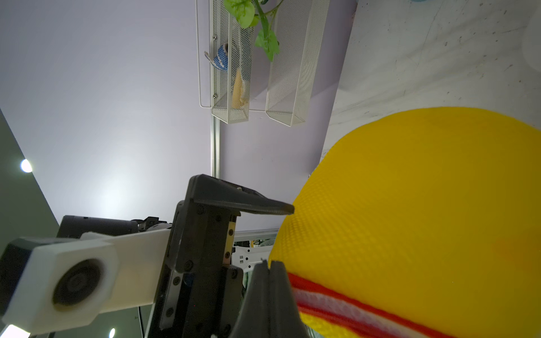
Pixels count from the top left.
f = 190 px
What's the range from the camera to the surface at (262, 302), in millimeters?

roughly 69 millimeters

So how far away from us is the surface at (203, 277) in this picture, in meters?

roughly 0.160 meters

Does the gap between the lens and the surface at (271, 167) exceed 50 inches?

no

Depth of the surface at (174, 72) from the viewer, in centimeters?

roughly 53.8 centimeters

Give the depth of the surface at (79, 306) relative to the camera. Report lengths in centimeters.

roughly 9.7 centimeters

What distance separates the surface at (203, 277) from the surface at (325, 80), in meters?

roughly 0.640 meters

